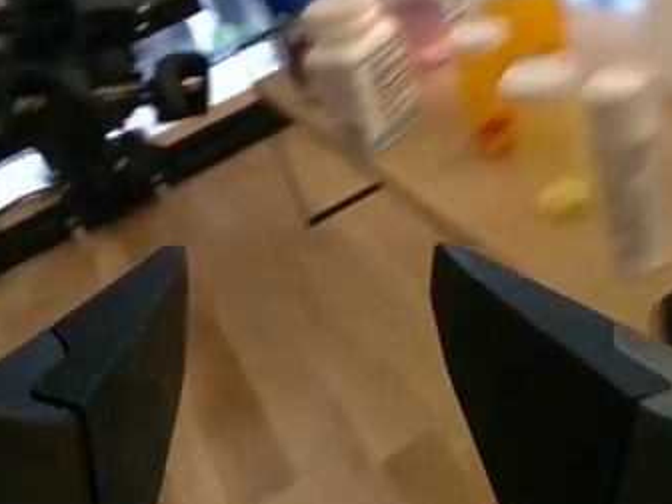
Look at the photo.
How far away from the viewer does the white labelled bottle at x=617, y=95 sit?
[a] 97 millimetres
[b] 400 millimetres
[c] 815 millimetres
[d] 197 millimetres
[d] 197 millimetres
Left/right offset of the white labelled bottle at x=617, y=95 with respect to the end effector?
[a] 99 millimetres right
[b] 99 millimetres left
[a] 99 millimetres right
